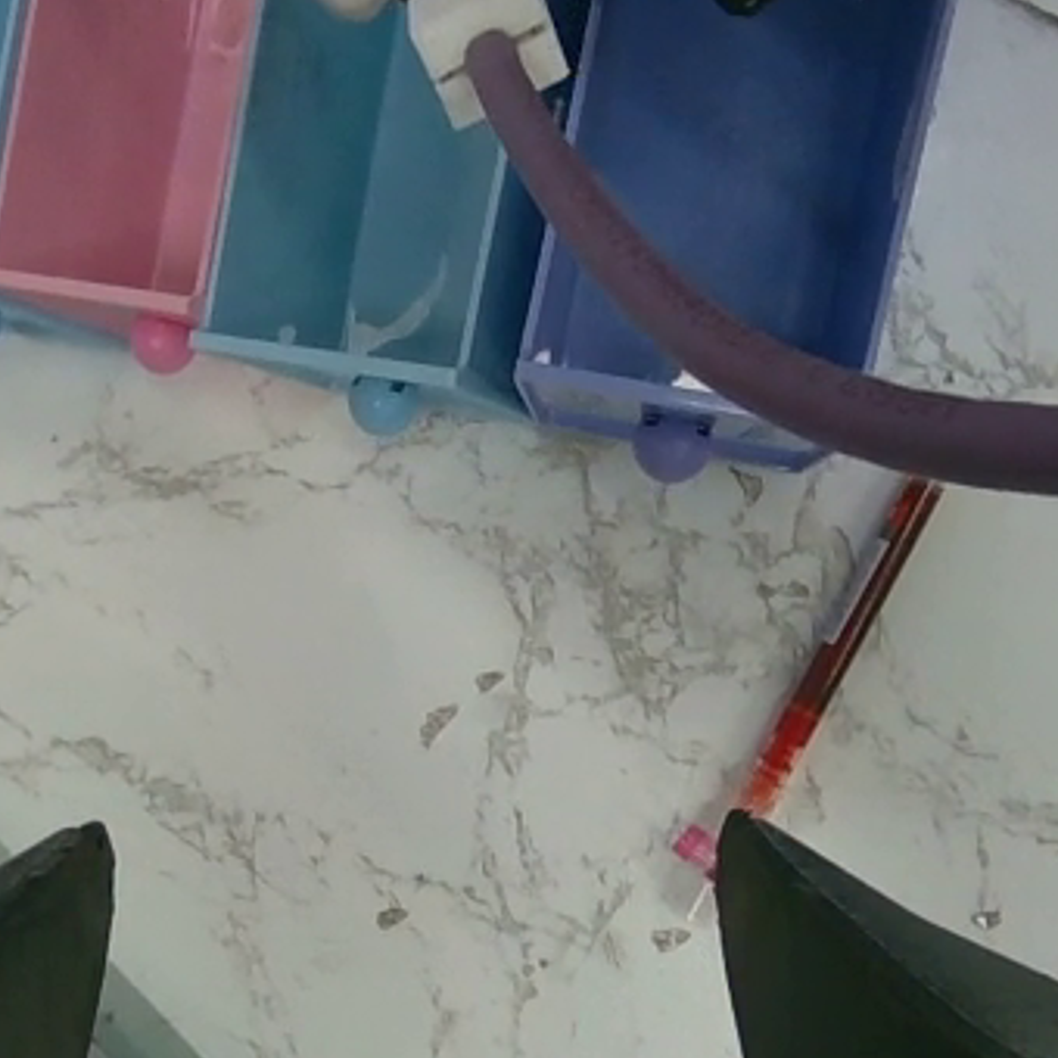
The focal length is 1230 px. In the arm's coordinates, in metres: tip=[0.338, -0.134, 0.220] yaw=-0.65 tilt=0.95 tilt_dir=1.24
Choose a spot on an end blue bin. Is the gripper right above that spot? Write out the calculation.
End blue bin: pixel (754, 141)
Going straight down, the gripper lands at: (717, 760)
Gap right in the image ≈ 0.014 m
Gap up in the image ≈ 0.164 m
Image right, in the arm's axes = (cos(yaw), sin(yaw)) = (cos(-0.65), sin(-0.65)) = (0.796, -0.605)
Image up, in the arm's axes = (-sin(yaw), cos(yaw)) = (0.605, 0.796)
Move = gap right · image right + gap up · image up = 0.014 · (0.796, -0.605) + 0.164 · (0.605, 0.796) = (0.110, 0.122) m
Goal = tip + move = (0.338, -0.134) + (0.110, 0.122) = (0.448, -0.012) m
Length of the move = √(0.110² + 0.122²) = 0.164 m
Lined up (within 0.02 m)? 0.164 ≥ 0.02, so no
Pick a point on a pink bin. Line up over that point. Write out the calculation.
Pink bin: pixel (138, 26)
Going straight down, the gripper lands at: (717, 760)
Gap right in the image ≈ -0.158 m
Gap up in the image ≈ 0.216 m
Image right, in the arm's axes = (cos(yaw), sin(yaw)) = (cos(-0.65), sin(-0.65)) = (0.796, -0.605)
Image up, in the arm's axes = (-sin(yaw), cos(yaw)) = (0.605, 0.796)
Move = gap right · image right + gap up · image up = -0.158 · (0.796, -0.605) + 0.216 · (0.605, 0.796) = (0.005, 0.268) m
Goal = tip + move = (0.338, -0.134) + (0.005, 0.268) = (0.343, 0.134) m
Length of the move = √(0.005² + 0.268²) = 0.268 m
Lined up before the move (within 0.02 m)? 0.268 ≥ 0.02, so no
